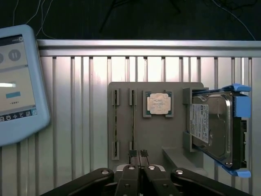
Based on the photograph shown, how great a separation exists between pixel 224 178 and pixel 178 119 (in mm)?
176

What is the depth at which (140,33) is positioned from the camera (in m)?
1.164

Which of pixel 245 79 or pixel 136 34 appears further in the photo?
pixel 136 34

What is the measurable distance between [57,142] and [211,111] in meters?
0.310

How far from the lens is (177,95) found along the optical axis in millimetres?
349

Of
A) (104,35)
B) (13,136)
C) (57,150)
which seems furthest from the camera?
(104,35)

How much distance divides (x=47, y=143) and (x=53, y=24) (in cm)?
112.9

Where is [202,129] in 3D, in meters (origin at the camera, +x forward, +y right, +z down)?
(0.271, 0.123, 0.050)

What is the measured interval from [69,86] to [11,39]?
0.469 feet

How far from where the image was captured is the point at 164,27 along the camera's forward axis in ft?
3.856

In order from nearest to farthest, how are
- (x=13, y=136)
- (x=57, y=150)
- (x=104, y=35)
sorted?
(x=13, y=136) → (x=57, y=150) → (x=104, y=35)

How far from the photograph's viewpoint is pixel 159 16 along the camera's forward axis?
1.178 m

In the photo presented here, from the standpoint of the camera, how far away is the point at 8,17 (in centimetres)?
118.6

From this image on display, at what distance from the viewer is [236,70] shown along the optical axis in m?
0.361

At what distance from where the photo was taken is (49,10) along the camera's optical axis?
1189 millimetres

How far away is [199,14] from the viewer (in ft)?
3.937

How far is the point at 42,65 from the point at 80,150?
205 millimetres

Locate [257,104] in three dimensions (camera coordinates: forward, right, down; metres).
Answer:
(0.362, 0.290, 0.010)

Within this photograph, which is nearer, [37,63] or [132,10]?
[37,63]

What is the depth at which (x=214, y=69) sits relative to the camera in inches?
14.27

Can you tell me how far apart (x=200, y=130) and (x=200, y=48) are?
193 mm

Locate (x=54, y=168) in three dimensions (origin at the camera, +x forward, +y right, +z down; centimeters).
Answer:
(34.9, -16.6, 14.9)

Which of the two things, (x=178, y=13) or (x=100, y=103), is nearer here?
(x=100, y=103)
